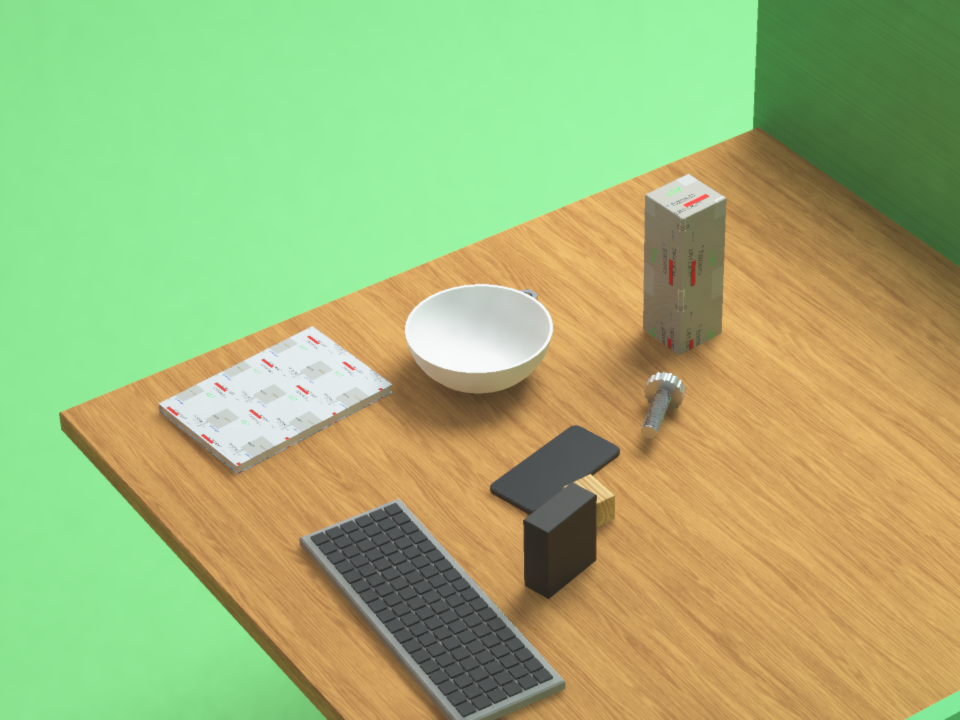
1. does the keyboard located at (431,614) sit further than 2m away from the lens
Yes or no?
Yes
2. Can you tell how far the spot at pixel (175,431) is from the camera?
About 3.42m
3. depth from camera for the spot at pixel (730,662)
About 3.08m
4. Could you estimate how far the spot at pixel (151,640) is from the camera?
About 4.05m
